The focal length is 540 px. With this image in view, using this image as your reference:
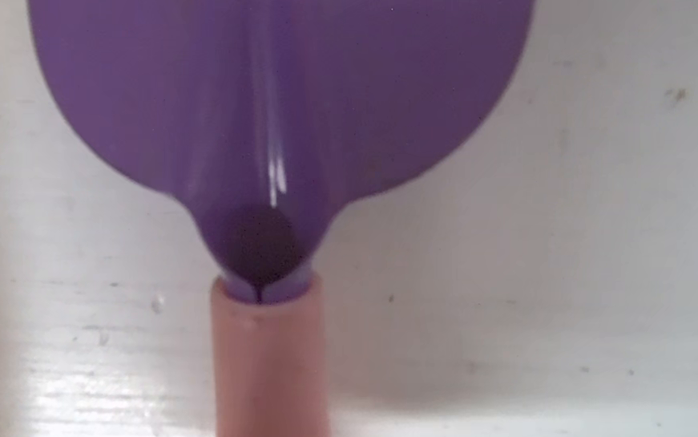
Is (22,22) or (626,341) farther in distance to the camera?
(626,341)

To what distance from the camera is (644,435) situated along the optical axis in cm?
12.8

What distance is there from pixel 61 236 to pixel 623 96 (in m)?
0.11

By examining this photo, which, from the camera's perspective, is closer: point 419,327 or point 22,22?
point 22,22

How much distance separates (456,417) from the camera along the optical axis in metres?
0.12

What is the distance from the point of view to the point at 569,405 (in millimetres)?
123

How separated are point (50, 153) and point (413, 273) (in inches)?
2.79

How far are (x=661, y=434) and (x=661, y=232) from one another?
0.149 feet

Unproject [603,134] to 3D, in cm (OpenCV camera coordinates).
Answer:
(4.7, -1.5, 10.9)

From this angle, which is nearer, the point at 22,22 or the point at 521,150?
the point at 22,22

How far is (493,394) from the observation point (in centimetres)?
11.9

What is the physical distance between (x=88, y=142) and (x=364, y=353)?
6.6cm

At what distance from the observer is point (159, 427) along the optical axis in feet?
0.35

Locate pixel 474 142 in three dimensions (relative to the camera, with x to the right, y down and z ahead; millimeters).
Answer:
(23, -13, 105)

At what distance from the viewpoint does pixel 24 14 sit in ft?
0.27

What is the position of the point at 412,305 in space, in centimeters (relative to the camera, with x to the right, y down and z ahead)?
(1.2, 1.7, 11.1)

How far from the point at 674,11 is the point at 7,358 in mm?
138

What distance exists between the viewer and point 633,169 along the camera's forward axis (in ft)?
0.37

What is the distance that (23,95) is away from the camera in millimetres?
86

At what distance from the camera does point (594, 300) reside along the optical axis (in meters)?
0.12
